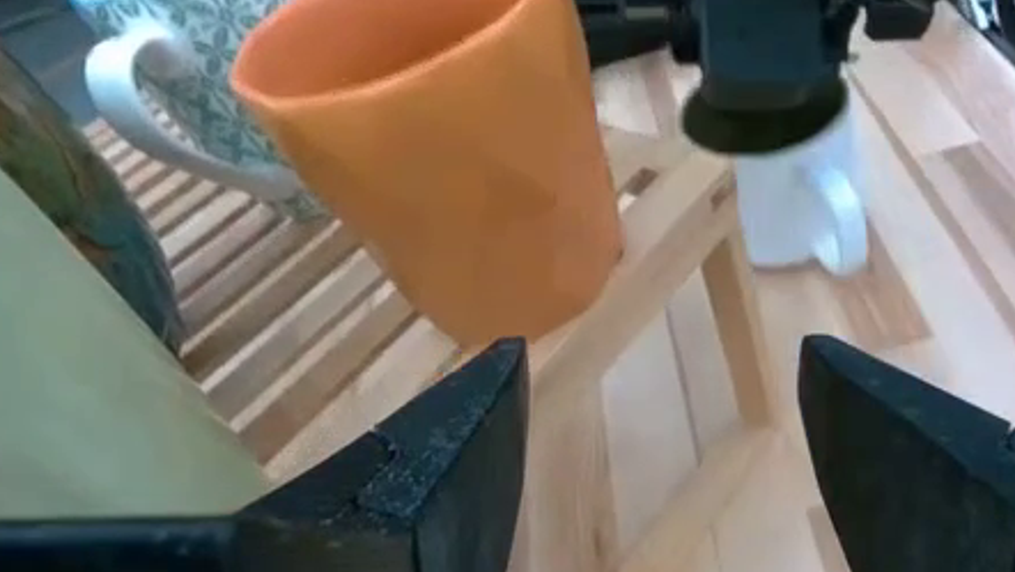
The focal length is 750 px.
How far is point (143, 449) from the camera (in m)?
0.157
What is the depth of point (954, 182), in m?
0.463
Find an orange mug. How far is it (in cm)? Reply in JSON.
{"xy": [414, 88], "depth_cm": 15.9}
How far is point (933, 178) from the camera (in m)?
0.469
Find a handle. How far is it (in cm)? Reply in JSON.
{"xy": [843, 246], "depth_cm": 40.9}
